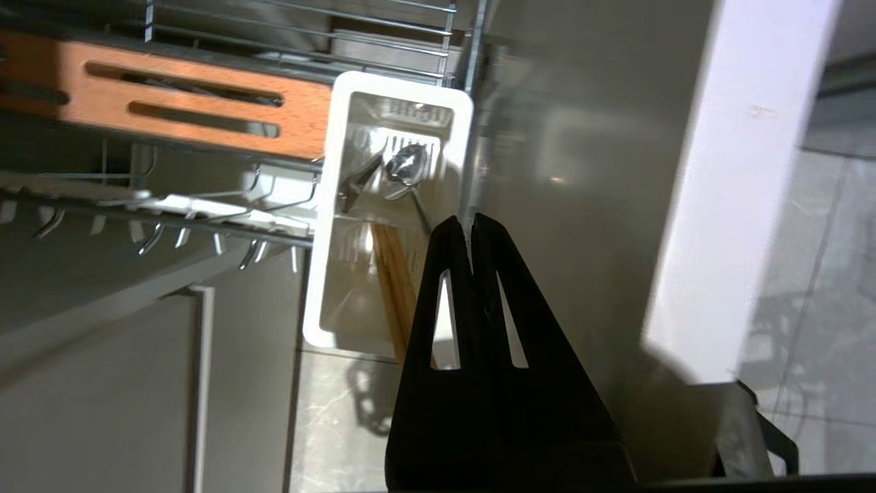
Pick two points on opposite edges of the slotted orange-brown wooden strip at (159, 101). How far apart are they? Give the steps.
Physical size ≈ 5.0 cm
Opposite edges: (154, 135), (167, 57)
Apparent size = √((167 - 154)² + (135 - 57)²) = 79 px
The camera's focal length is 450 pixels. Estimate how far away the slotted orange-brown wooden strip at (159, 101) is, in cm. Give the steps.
Distance from the camera = focal length · physical size / apparent size = 450 · 5.0 / 79 = 28.5 cm
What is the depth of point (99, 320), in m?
0.314
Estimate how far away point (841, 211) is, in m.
0.809
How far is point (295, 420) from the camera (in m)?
0.896
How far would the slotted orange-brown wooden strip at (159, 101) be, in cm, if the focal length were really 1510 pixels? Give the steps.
Distance from the camera = focal length · physical size / apparent size = 1510 · 5.0 / 79 = 95.6 cm
